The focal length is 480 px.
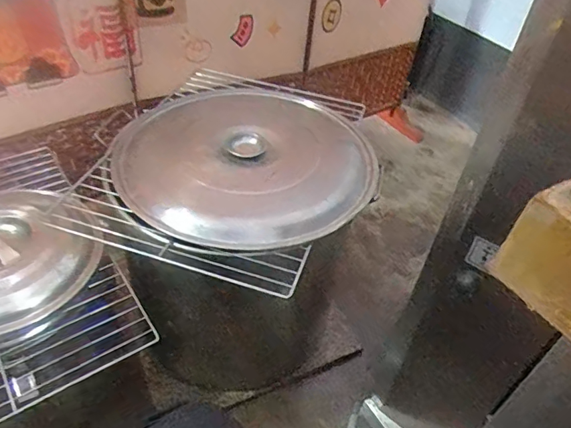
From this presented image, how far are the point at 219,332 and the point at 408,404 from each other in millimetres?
422

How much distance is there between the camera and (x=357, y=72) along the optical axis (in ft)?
5.104

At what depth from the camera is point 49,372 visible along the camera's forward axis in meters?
0.693

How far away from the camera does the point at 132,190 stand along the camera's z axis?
2.897 ft

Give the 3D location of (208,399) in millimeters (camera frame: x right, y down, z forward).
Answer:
(-165, 397, 1031)

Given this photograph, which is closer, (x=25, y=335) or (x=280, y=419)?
(x=25, y=335)

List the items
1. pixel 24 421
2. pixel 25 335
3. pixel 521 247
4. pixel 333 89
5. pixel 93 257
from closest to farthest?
pixel 521 247 < pixel 24 421 < pixel 25 335 < pixel 93 257 < pixel 333 89

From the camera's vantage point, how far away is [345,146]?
877 millimetres

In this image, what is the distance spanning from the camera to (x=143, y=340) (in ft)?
2.344

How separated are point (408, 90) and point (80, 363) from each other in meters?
1.505

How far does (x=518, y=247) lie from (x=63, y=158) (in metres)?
1.339

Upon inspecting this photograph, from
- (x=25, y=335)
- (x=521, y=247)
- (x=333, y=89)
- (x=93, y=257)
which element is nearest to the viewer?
(x=521, y=247)

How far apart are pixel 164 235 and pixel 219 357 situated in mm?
412

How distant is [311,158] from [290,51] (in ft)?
2.301

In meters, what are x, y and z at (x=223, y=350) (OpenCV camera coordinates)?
(-0.134, 0.294, 1.040)

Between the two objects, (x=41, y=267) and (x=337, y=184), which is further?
(x=337, y=184)

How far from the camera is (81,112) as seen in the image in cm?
115.9

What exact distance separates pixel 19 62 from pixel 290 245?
0.626 m

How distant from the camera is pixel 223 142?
87.5cm

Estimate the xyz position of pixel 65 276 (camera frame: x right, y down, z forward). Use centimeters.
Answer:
(-34.9, 9.9, 76.2)

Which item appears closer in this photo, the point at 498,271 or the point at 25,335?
the point at 498,271

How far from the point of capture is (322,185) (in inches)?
32.44

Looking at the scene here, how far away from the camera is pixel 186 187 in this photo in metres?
0.866
